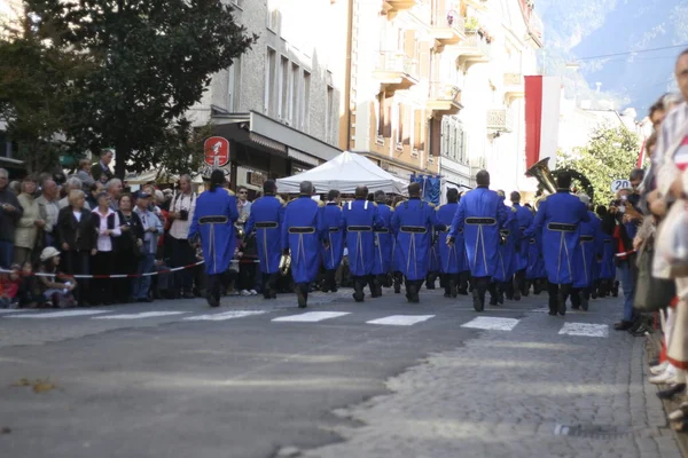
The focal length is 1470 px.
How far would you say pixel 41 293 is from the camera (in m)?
19.1

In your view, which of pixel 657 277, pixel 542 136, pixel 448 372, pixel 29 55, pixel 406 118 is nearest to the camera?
pixel 657 277

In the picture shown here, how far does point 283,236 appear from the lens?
21344mm

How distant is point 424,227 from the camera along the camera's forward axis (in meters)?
23.8

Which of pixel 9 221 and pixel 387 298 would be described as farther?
pixel 387 298

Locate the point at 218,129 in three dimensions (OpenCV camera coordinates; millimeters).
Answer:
(-3122, -2466, 36594)

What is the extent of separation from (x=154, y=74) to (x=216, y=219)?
221 inches

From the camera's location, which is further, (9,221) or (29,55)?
(29,55)

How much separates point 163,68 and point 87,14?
1.62 meters

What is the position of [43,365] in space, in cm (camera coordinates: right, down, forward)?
(-204, 93, 998)

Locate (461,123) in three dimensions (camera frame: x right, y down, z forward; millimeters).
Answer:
(6080, -5486, 76125)

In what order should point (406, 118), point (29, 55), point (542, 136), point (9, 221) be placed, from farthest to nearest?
point (406, 118) > point (542, 136) > point (29, 55) > point (9, 221)

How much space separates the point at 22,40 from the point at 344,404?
50.5 feet

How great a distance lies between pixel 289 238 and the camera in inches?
835

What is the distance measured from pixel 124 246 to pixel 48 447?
1461 centimetres

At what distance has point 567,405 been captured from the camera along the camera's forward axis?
29.8 feet

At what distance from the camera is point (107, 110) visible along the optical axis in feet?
80.3

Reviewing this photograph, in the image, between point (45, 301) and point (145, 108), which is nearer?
point (45, 301)

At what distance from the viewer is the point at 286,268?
26844 mm

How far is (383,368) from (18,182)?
35.4 feet

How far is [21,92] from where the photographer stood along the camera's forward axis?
72.6ft

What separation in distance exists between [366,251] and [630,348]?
35.1ft

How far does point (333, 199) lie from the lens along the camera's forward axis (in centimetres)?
2644
